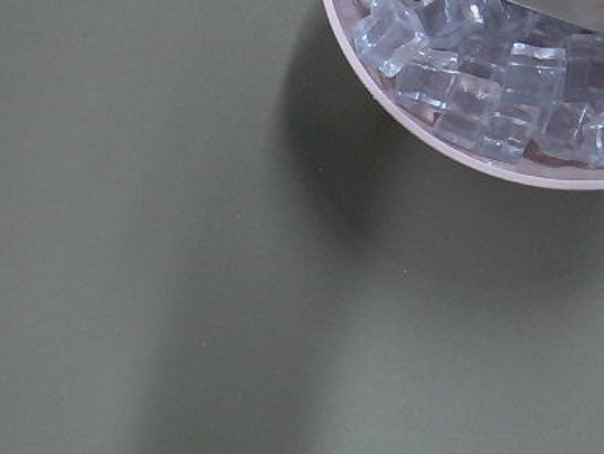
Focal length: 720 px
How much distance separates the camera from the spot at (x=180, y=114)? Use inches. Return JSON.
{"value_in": 15.2}
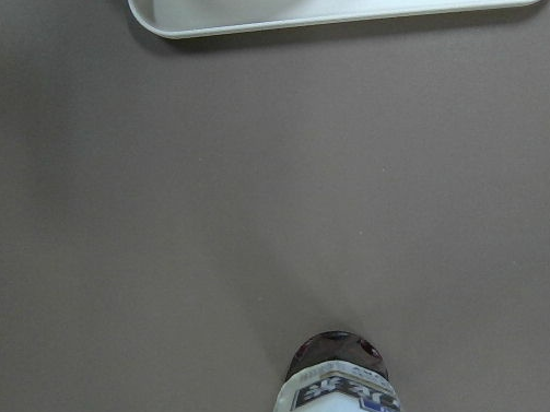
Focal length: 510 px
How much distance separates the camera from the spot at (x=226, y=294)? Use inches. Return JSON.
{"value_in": 13.8}
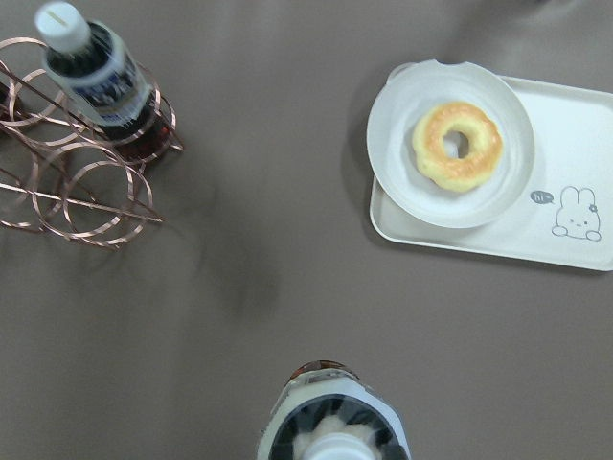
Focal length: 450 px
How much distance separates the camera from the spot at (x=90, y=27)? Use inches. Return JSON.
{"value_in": 12.8}
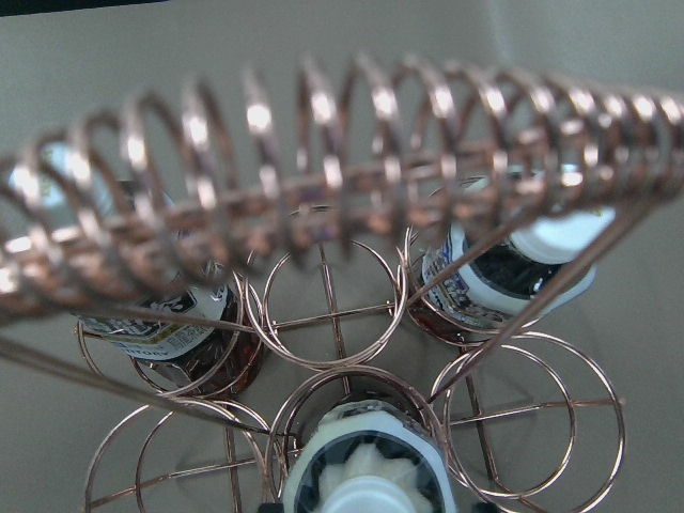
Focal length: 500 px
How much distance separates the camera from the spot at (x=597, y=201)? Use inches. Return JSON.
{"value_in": 4.3}
